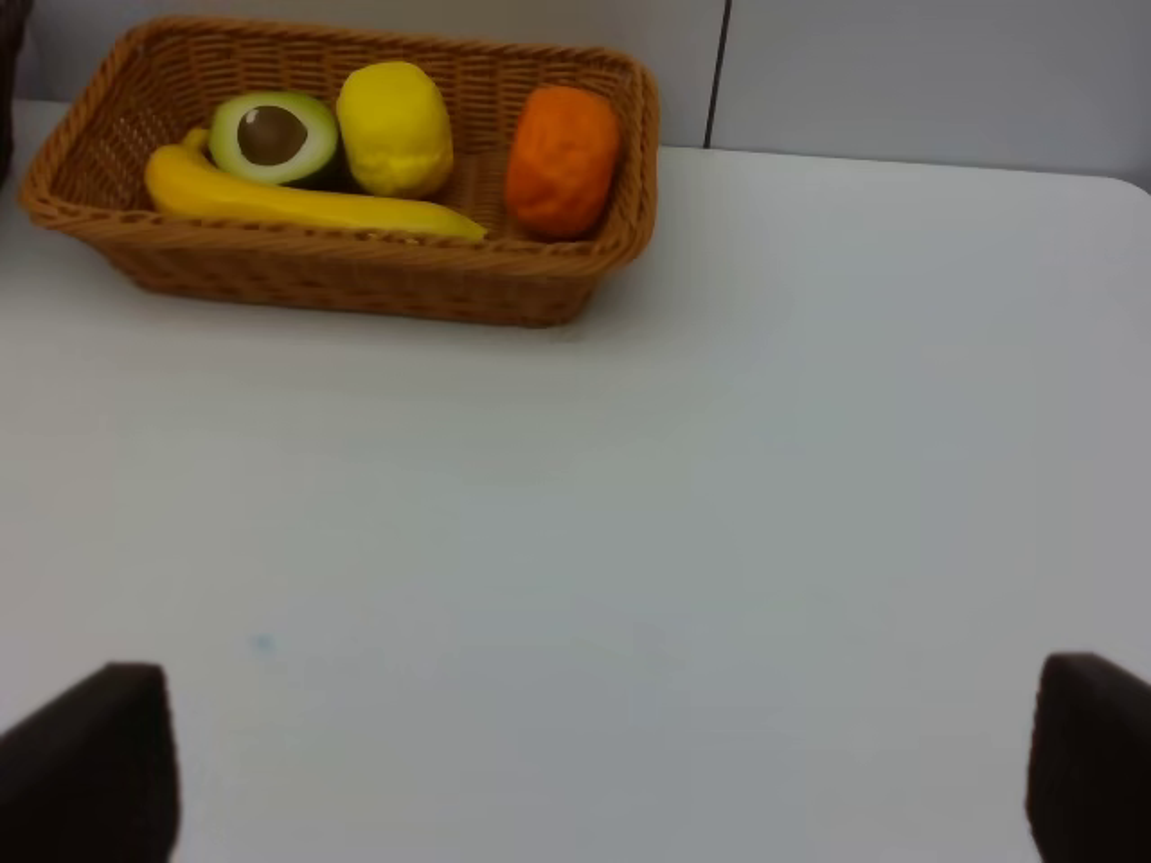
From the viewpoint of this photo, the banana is 0.542 metres away.
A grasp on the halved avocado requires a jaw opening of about 0.069 metres.
